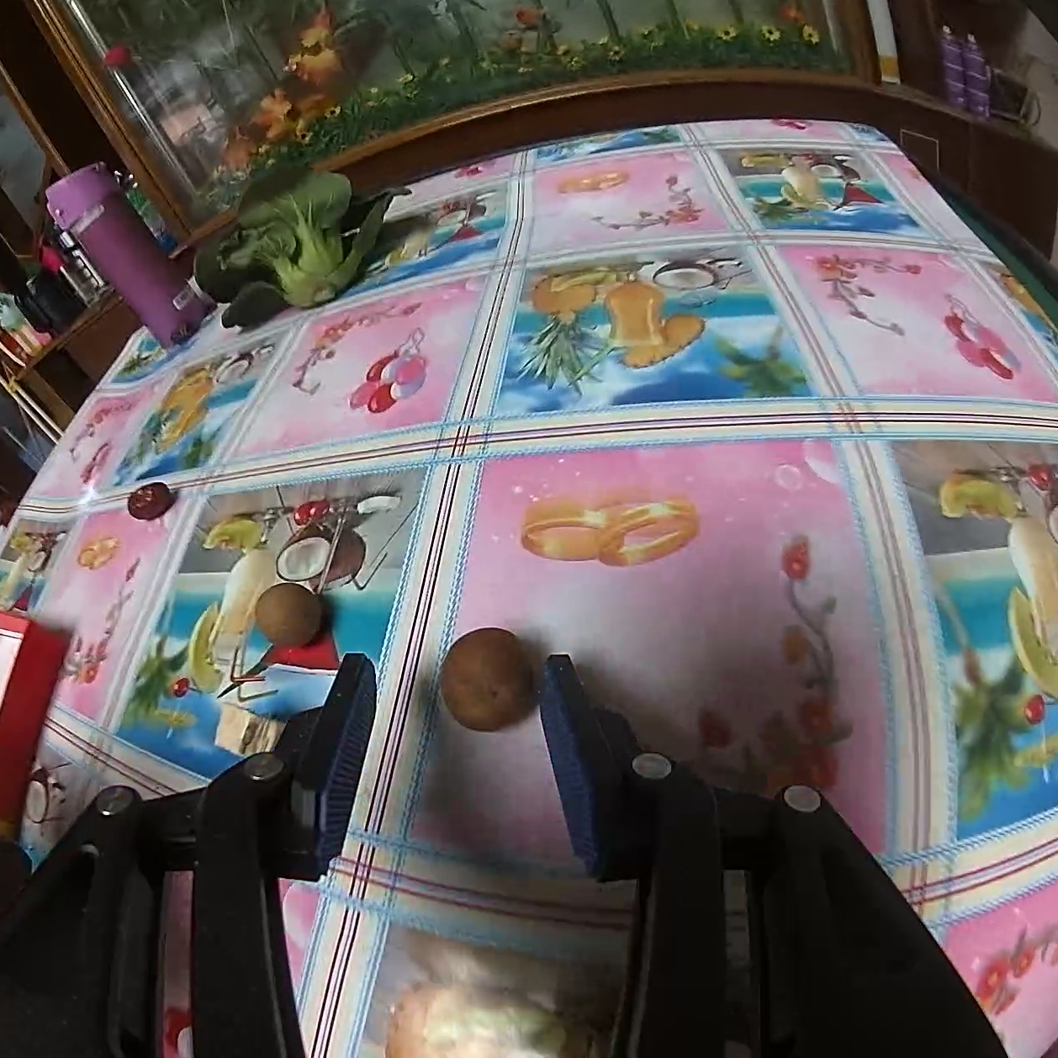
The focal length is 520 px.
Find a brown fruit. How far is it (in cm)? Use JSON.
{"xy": [488, 687], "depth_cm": 11.5}
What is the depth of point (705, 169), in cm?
26.3
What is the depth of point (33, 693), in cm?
19.3
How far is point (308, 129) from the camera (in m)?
0.91
